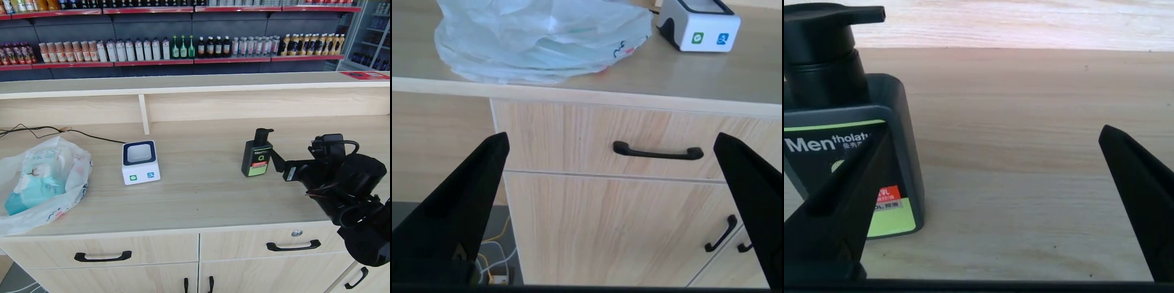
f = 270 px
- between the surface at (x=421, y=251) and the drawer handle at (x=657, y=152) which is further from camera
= drawer handle at (x=657, y=152)
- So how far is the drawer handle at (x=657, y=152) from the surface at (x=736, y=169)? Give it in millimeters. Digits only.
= 324
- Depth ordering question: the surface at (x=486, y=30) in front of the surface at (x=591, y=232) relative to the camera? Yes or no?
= yes
